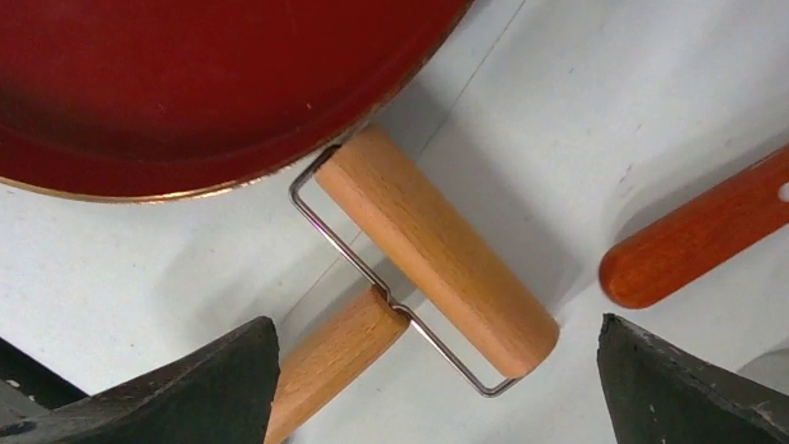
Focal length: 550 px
Do you know how wide the light wooden handle at (372, 179) is? [centimetres]
~2.8 cm
Now find how far the orange handle at (775, 191) is from the light wooden handle at (372, 179). [centimetres]
~13.7 cm
From this vantage point, how far off is the orange handle at (775, 191)? [centimetres]
~18.7 cm
